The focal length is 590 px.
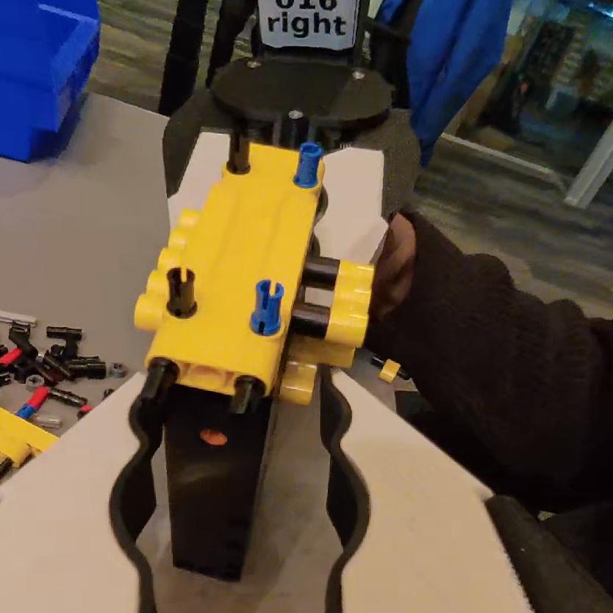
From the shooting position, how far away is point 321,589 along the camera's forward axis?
0.661 ft

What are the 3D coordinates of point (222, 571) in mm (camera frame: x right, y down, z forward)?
(-28, 88, 182)

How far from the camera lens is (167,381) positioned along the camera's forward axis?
120mm

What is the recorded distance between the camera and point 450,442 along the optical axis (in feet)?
1.16

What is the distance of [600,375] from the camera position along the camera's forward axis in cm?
37.1

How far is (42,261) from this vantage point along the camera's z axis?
12.56 inches

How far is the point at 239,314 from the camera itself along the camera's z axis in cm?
12.4

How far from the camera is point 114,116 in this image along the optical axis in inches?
20.97

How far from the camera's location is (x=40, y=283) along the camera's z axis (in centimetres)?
30.1

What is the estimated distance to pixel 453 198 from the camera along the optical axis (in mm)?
3308
